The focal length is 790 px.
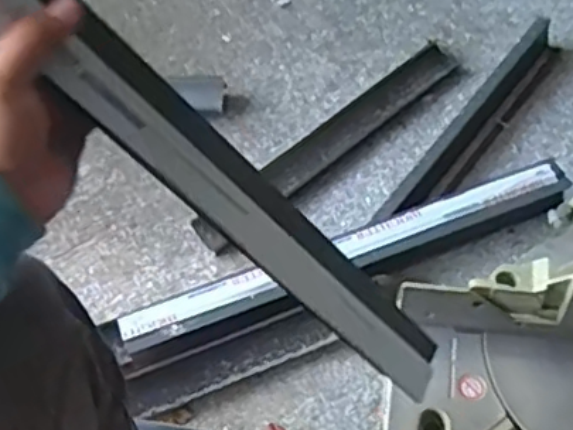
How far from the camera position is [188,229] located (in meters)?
0.98

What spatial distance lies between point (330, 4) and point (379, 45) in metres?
0.11

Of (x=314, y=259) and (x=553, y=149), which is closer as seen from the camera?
(x=314, y=259)

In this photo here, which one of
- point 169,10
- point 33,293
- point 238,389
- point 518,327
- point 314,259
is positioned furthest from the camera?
point 169,10

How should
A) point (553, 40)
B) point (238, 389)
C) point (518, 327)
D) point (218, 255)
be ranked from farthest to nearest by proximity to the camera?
point (553, 40)
point (218, 255)
point (238, 389)
point (518, 327)

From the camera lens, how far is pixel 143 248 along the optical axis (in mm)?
984

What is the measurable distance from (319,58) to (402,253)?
1.238 ft

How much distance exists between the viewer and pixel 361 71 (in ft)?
3.67

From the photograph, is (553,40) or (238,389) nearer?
(238,389)

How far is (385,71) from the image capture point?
1.11 metres

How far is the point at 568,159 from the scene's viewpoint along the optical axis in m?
1.00

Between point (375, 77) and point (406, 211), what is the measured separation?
0.886ft

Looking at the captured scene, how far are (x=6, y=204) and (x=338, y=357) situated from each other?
1.706ft

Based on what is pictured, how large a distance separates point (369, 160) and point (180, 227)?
0.850 feet

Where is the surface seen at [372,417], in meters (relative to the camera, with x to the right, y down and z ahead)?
(0.091, 0.214, 0.828)

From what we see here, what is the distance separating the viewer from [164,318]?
0.85m

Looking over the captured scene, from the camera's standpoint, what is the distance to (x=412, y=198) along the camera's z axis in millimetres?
949

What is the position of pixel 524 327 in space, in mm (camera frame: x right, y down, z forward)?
(240, 113, 783)

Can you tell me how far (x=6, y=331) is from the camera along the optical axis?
494mm

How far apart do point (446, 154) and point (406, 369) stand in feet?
1.40

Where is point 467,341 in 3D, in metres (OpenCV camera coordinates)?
(0.182, 0.127, 0.784)

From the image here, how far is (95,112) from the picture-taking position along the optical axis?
0.45 metres
